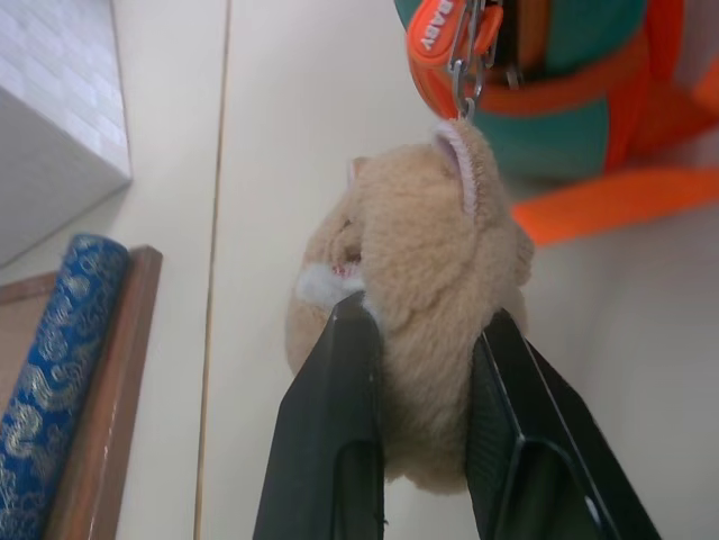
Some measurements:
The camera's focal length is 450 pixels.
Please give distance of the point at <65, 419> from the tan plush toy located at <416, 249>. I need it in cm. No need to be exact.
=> 28 centimeters
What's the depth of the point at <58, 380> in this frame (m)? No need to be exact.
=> 0.27 meters
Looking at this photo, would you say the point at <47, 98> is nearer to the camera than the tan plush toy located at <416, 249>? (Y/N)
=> N
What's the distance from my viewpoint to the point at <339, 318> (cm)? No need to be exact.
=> 7 centimeters
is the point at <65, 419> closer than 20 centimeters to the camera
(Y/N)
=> N
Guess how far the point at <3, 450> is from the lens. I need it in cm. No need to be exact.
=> 25 centimeters
